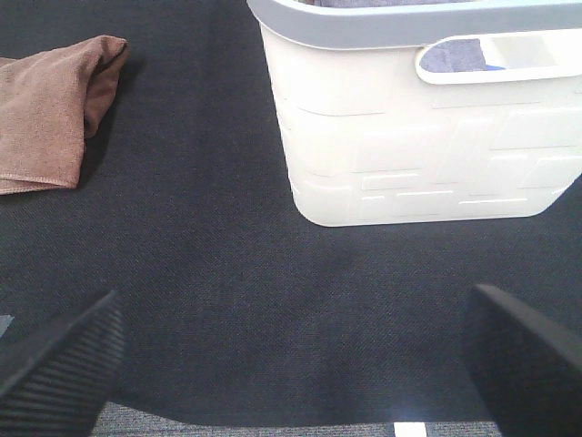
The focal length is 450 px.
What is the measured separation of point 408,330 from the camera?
1.082ft

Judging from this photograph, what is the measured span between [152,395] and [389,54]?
0.261 m

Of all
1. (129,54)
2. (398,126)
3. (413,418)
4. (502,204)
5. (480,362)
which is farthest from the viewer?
(129,54)

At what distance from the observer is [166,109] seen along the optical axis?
45.8 cm

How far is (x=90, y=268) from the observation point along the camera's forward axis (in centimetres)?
36.3

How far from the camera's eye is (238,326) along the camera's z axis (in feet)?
1.095

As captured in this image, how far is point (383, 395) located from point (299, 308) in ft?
0.269

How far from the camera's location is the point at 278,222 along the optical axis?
38.2 cm

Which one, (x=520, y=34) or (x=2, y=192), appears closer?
(x=520, y=34)

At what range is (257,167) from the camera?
41.6 cm

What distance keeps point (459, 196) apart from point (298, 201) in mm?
122

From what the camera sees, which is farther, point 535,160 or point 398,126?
point 535,160

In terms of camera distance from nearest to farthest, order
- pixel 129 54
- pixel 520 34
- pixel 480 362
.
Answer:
pixel 480 362
pixel 520 34
pixel 129 54

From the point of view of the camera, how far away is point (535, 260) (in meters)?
0.359

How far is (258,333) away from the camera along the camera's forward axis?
1.084ft

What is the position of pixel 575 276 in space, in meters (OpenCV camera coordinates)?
(0.217, 0.056, 0.351)

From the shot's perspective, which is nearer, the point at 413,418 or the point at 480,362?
the point at 480,362

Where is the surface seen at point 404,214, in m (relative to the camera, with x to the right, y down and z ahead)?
(0.090, 0.009, 0.362)

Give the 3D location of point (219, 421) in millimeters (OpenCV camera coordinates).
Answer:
(-47, 142, 299)

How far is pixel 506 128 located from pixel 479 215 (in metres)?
0.118

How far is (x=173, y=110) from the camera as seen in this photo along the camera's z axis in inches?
18.01

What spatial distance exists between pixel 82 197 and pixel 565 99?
1.205ft

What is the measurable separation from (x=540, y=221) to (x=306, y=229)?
0.633 feet
